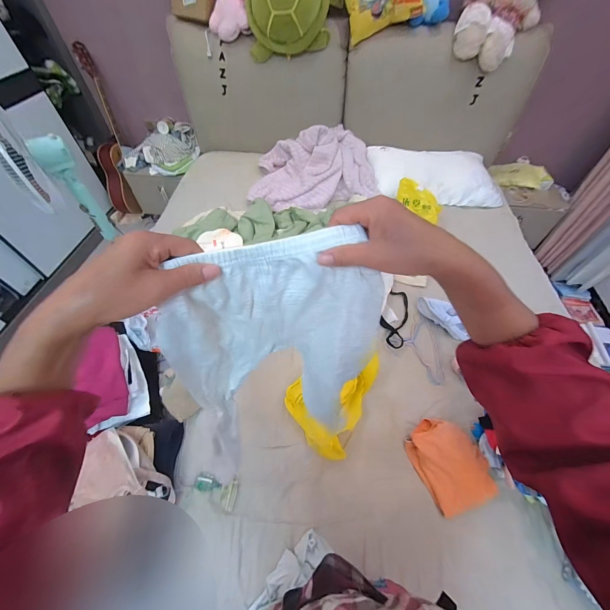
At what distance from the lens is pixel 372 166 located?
58.66 inches

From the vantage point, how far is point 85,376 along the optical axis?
0.666 meters

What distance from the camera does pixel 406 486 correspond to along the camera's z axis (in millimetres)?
712

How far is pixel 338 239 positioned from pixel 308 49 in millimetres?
1672

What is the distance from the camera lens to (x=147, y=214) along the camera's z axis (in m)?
2.385

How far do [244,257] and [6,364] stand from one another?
19.8 centimetres

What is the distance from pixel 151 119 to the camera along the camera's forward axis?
7.033ft

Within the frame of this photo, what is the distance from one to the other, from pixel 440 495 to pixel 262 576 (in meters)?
0.459

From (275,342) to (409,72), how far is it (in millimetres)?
1711

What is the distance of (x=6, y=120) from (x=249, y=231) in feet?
3.524

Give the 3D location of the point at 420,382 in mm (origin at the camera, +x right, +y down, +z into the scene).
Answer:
(370, 249, 879)

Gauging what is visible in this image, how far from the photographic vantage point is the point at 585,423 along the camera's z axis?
0.720ft

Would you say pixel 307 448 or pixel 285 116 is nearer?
pixel 307 448

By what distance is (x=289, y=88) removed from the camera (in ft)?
5.050

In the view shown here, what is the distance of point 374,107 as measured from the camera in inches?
61.68

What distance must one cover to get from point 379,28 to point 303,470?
75.30 inches

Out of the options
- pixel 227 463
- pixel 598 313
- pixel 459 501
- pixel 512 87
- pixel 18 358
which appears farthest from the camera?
pixel 598 313

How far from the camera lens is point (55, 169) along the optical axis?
1.204m

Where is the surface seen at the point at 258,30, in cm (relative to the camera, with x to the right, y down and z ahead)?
(-23.1, -135.6, 135.8)

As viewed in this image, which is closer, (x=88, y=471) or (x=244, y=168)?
(x=88, y=471)

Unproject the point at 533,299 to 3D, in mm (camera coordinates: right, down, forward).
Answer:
(1151, -29, 1383)

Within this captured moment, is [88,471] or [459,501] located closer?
[88,471]

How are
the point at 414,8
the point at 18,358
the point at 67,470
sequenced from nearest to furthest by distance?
the point at 18,358
the point at 67,470
the point at 414,8
